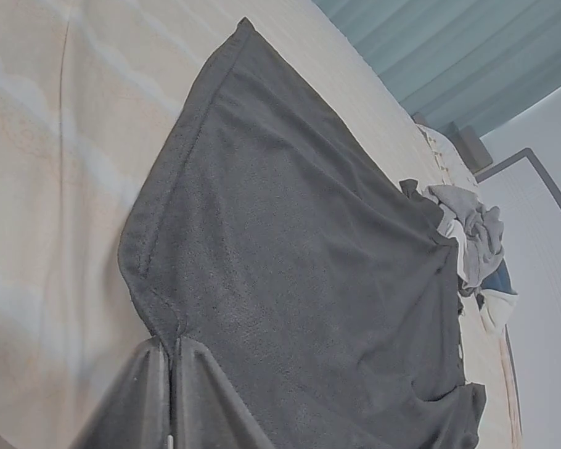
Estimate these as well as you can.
Where along the depth axis is the spot at [32, 316], counting from the camera? No need to be exact.
roughly 0.09 metres
Nearer to camera: the spot at [323, 163], or the spot at [262, 260]?
the spot at [262, 260]
What's the camera's distance to the spot at [312, 174]? No need to be exact.
roughly 0.29 metres
